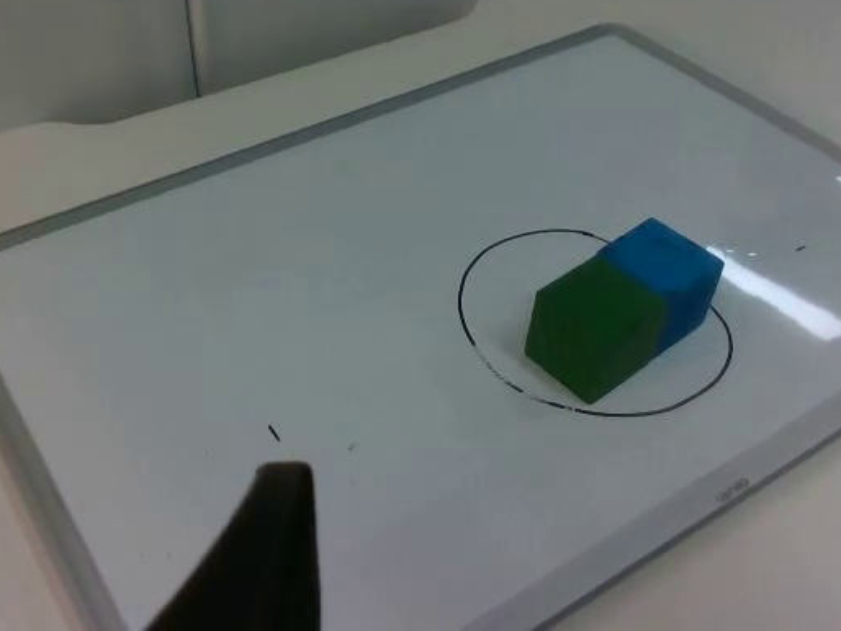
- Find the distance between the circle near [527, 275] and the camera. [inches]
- 23.7 inches
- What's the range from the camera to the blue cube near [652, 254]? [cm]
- 53.7 centimeters
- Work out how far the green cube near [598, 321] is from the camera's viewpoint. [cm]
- 49.9 centimeters
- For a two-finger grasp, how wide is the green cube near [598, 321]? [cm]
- 6.9 centimeters
